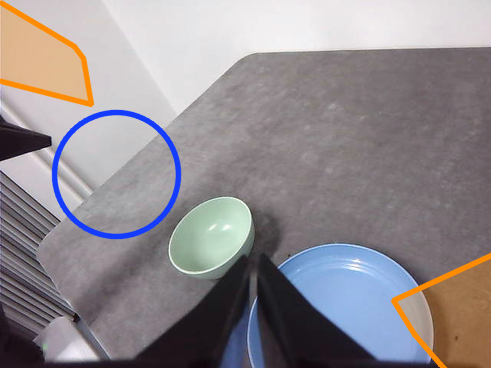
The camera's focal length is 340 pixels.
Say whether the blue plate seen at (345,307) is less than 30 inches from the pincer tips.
Yes
